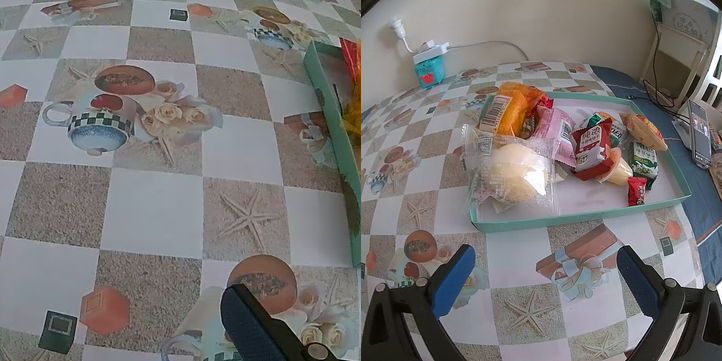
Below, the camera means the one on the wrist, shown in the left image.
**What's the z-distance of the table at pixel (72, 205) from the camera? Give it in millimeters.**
Looking through the camera, the table at pixel (72, 205) is about 202 mm away.

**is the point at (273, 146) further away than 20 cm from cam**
yes

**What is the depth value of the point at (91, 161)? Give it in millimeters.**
Measured from the camera, the point at (91, 161) is 222 mm away.

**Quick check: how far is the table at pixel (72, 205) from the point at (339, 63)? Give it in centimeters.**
Taking depth into account, the table at pixel (72, 205) and the point at (339, 63) are 33.4 cm apart.

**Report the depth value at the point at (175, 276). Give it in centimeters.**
Seen from the camera, the point at (175, 276) lies at a depth of 19.0 cm.

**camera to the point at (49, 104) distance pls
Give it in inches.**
The z-distance from the camera to the point at (49, 104) is 9.5 in.

